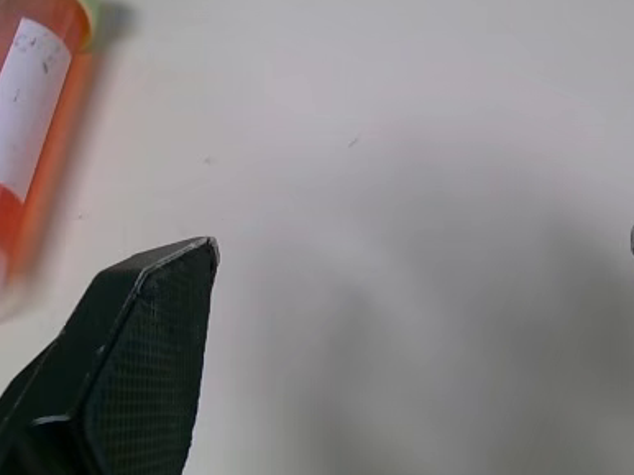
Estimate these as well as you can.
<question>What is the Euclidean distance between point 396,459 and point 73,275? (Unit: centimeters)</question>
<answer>Around 9.8 centimetres</answer>
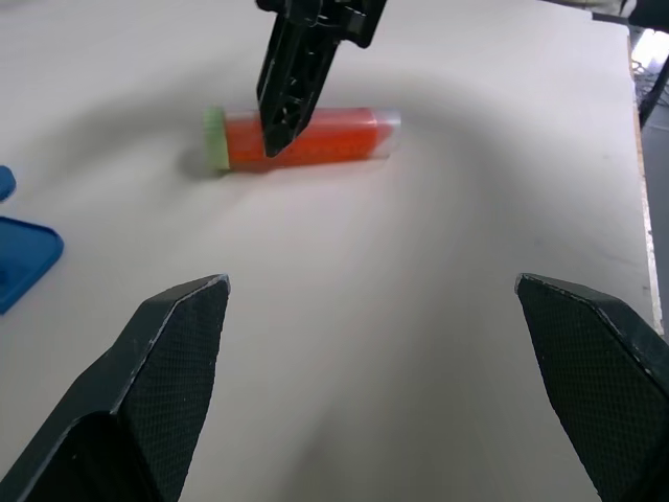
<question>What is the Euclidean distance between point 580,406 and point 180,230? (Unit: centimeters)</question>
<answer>Around 18.6 centimetres</answer>
